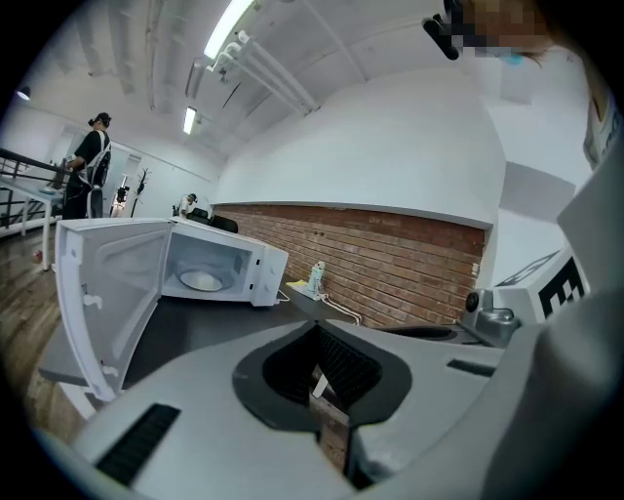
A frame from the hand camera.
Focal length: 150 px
Along the camera's viewing axis, the plate at (202,282) is 43.3 centimeters out.
Along the camera's viewing axis, the spot at (326,270) is 111.0 centimeters out.
The Euclidean distance from the spot at (326,270) to the plate at (202,282) measures 83.2 centimeters.
